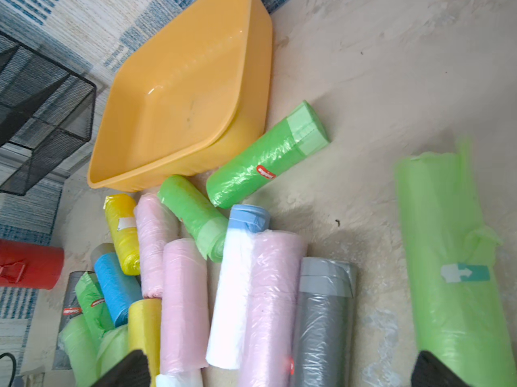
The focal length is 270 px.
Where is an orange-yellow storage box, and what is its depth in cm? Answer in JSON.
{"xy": [166, 160], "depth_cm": 33.2}
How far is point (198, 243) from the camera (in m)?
0.319
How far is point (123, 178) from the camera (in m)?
0.392
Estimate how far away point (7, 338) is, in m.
0.644
